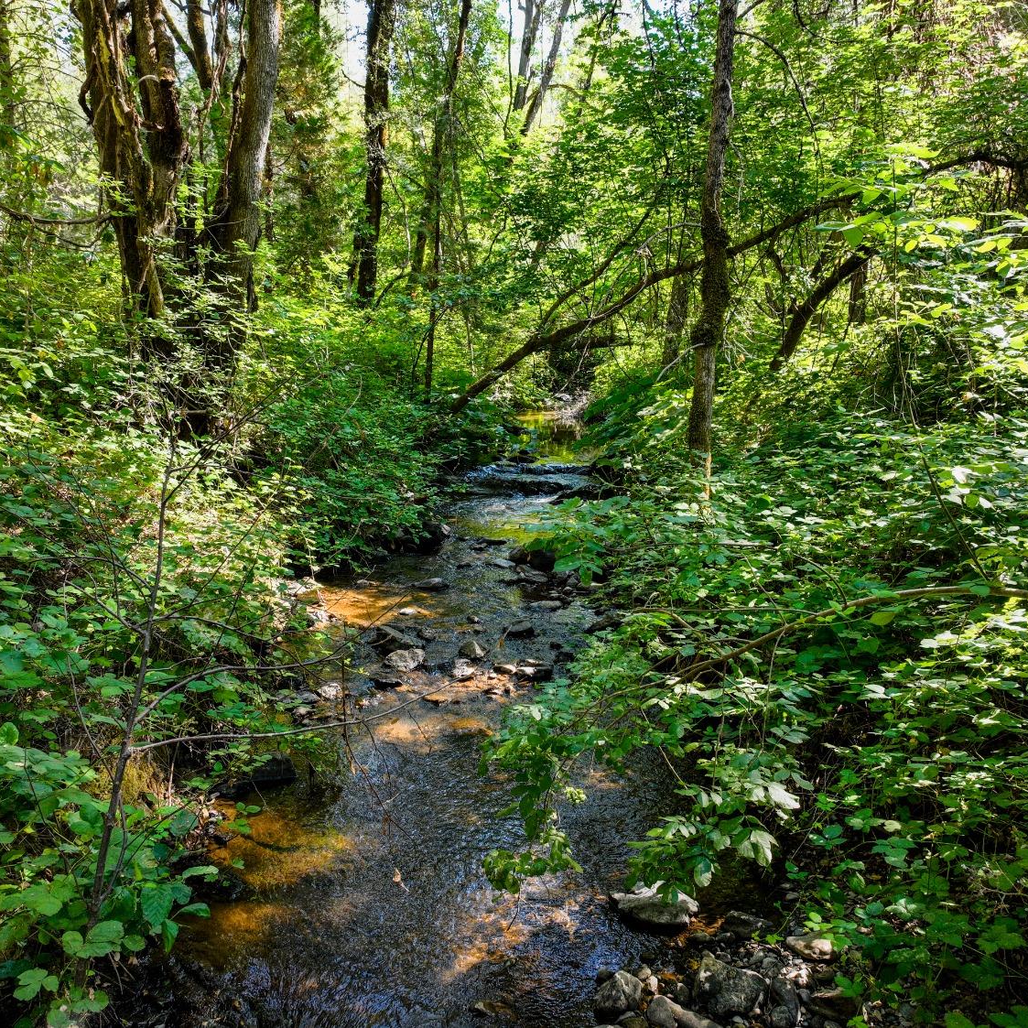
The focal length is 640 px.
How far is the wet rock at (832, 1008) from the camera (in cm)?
286.3
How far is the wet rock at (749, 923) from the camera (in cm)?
342.0
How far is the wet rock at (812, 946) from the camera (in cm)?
316.4
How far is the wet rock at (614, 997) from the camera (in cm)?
308.0
